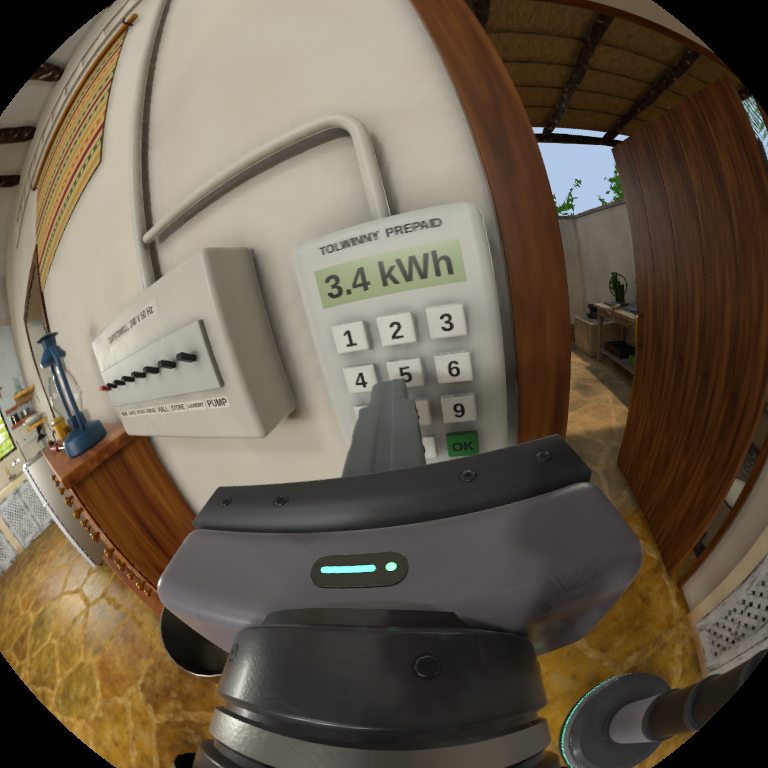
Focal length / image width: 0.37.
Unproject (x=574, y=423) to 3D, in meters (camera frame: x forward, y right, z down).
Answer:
(2.130, 1.719, 0.356)

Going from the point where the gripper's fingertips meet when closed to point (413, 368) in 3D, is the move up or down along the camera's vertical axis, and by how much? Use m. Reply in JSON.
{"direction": "up", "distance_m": 0.021}

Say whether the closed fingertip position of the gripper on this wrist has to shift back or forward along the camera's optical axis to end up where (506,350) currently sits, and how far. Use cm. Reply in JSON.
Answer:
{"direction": "forward", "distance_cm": 6.3}

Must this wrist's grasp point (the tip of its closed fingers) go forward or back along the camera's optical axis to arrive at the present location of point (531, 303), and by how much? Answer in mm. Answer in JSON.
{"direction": "forward", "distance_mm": 26}

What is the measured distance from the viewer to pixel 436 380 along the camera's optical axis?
22.5 cm

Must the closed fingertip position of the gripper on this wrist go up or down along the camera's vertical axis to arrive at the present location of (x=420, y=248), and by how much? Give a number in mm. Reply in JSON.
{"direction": "up", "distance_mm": 106}

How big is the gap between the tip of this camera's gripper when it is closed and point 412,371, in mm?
41

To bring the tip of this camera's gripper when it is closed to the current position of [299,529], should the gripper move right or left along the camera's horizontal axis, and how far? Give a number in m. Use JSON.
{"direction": "left", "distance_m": 0.026}

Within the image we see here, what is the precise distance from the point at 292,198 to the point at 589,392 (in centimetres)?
326.1

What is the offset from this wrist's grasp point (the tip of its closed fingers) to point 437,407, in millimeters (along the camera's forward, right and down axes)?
(48, 40, 11)

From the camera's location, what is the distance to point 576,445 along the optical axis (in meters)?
1.871

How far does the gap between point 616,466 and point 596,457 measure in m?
0.188

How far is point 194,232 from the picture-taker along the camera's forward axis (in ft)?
0.882

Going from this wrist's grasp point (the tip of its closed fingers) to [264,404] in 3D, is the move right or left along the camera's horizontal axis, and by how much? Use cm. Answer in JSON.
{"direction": "left", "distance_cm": 12.7}

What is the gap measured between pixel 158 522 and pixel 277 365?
22.04 inches

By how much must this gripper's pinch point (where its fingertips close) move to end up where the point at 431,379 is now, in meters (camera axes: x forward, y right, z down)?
(0.040, 0.033, -0.012)

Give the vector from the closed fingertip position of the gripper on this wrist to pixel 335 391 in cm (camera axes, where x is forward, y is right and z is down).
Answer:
(6.5, -4.9, -0.2)

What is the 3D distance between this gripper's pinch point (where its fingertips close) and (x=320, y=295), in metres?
0.103

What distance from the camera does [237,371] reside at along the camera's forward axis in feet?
0.792

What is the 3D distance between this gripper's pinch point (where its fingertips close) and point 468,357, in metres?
0.067
